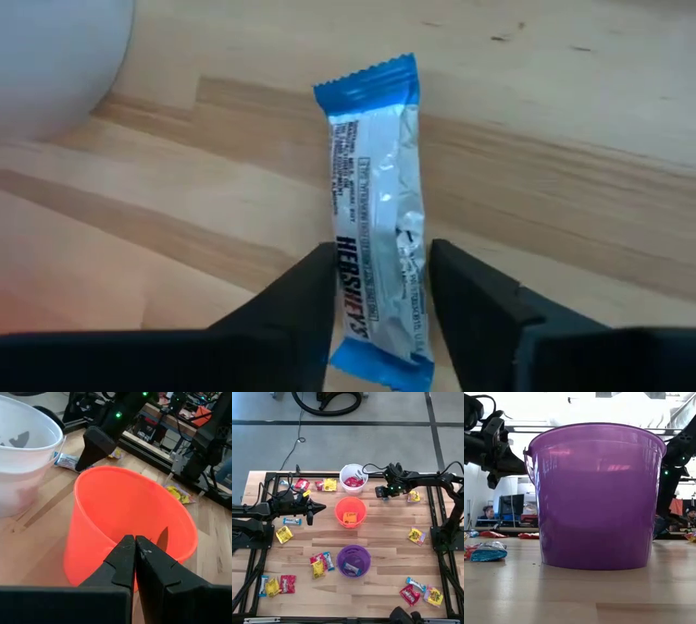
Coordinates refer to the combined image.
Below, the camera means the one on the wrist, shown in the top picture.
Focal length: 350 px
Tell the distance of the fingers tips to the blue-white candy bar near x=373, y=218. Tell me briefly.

Measured from the fingertips, the blue-white candy bar near x=373, y=218 is 0.02 meters away.

